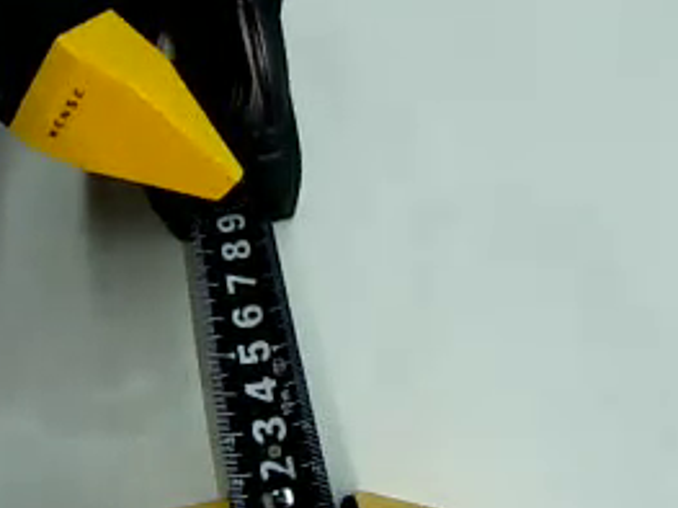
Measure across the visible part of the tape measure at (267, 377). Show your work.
Actual span ≈ 2.3 cm
Edge pixels: (207, 391), (303, 369)
Span in the image = √((303 − 207)² + (391 − 369)²) = 98 px
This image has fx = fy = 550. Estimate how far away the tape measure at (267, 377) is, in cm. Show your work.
Depth = focal length × actual span ÷ span in the image = 550 × 2.3 ÷ 98 = 12.9 cm
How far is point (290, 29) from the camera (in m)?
0.207
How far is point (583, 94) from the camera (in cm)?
18.8
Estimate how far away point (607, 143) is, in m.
0.176
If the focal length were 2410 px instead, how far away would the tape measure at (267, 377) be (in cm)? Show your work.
Depth = focal length × actual span ÷ span in the image = 2410 × 2.3 ÷ 98 = 56.6 cm
